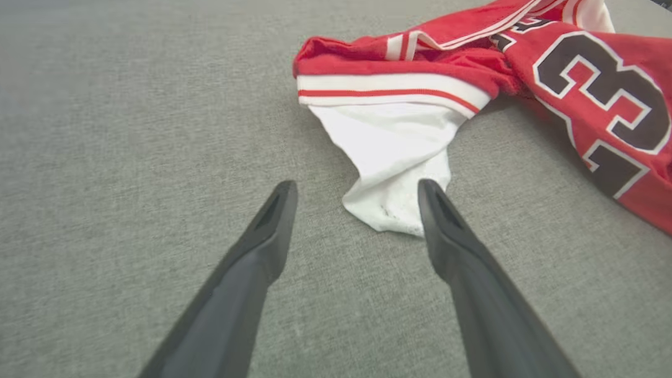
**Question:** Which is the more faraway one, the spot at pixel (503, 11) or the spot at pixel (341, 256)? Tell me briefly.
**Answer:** The spot at pixel (503, 11) is more distant.

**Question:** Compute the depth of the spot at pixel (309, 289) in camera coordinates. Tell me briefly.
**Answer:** Looks like 0.129 metres.

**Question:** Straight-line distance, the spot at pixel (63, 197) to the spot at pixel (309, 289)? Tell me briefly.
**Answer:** 0.120 metres or so.

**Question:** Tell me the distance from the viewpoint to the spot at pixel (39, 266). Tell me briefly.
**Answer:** Its depth is about 0.123 metres.

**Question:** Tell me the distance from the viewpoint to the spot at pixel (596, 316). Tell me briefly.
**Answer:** Approximately 0.135 metres.

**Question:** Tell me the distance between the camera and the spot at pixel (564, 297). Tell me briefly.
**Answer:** 0.138 metres from the camera.

